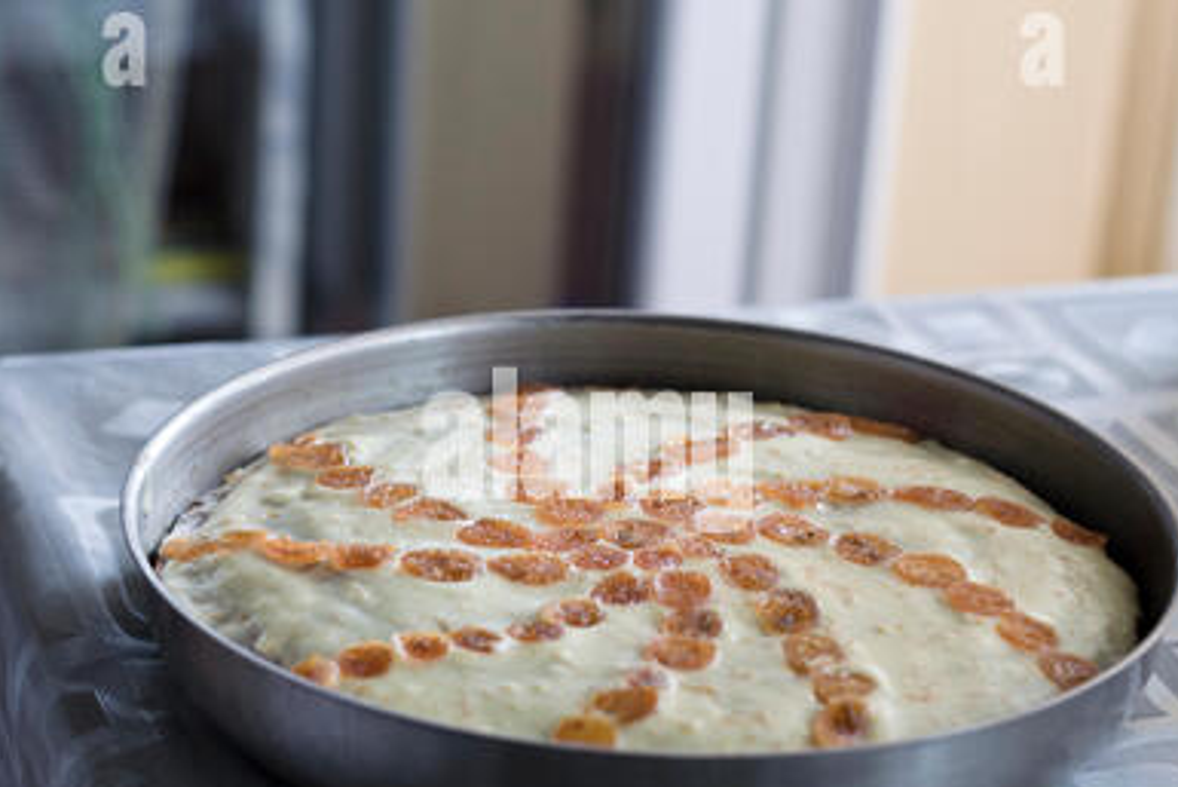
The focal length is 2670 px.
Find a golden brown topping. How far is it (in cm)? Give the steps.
Pixel: (934, 497)
Opposite edges: (894, 494), (974, 503)
Size in pixels = √((974 - 894)² + (503 - 494)²) = 81 px
Physical size ≈ 2.8 cm
Distance = focal length × physical size / size in pixels = 2670 × 2.8 / 81 = 92.3 cm
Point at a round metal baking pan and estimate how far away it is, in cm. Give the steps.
Pixel: (628, 782)
Opposite edges: (142, 571), (1151, 644)
Size in pixels = √((1151 - 142)² + (644 - 571)²) = 1012 px
Physical size ≈ 28.9 cm
Distance = focal length × physical size / size in pixels = 2670 × 28.9 / 1012 = 76.2 cm
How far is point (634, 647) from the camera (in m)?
0.814
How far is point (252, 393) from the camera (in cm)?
94.0
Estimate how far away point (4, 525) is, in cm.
95.0
